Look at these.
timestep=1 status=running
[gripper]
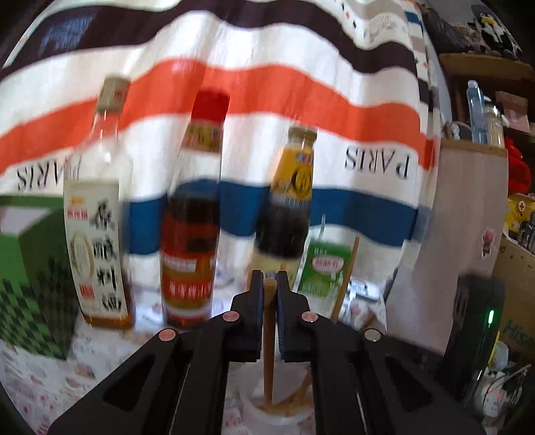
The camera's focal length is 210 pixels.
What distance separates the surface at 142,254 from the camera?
Approx. 19.2 centimetres
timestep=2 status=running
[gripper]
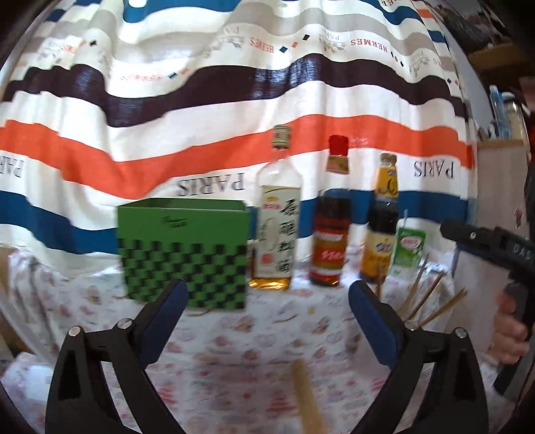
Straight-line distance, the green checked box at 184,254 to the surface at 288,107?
Approx. 29.1 centimetres
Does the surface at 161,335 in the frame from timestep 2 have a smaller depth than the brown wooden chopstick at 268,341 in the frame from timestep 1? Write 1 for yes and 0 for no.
1
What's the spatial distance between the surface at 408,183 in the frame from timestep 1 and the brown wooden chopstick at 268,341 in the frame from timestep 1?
Approx. 25.5 centimetres
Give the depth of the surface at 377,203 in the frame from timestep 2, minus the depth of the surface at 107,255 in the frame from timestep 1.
18.7 centimetres
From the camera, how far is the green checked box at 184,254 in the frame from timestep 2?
Approx. 22.9 centimetres
